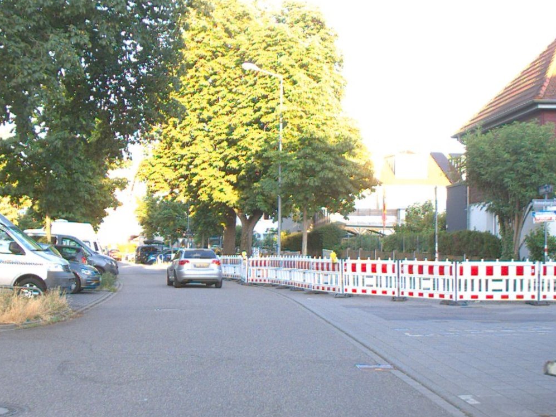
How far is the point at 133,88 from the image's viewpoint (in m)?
21.0

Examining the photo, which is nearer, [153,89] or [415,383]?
[415,383]

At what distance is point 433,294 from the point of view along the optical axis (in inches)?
980

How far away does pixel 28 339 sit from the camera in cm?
1485

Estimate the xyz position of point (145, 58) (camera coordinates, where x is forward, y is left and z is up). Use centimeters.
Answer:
(2145, 317, 339)

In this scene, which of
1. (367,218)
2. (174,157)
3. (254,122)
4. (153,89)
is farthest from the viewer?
(367,218)

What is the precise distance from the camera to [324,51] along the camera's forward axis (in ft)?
162

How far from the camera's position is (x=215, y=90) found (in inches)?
2047

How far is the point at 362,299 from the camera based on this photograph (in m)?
26.6

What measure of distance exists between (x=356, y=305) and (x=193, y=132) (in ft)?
95.6

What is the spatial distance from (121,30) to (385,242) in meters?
36.0

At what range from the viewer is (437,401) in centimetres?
925

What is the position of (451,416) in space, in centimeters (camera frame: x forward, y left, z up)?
(850, -163, -186)

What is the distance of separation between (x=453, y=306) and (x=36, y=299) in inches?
417

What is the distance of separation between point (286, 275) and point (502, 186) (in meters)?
8.56

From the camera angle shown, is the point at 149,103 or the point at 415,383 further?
the point at 149,103

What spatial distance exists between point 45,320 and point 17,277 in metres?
3.62

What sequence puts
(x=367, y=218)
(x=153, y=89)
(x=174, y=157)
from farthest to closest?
(x=367, y=218) → (x=174, y=157) → (x=153, y=89)

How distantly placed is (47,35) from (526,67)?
82.8 feet

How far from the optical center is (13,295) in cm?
1793

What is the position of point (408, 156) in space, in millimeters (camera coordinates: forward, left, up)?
(70162, -10036, 3777)

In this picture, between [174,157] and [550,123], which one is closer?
[550,123]

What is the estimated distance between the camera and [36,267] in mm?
21169
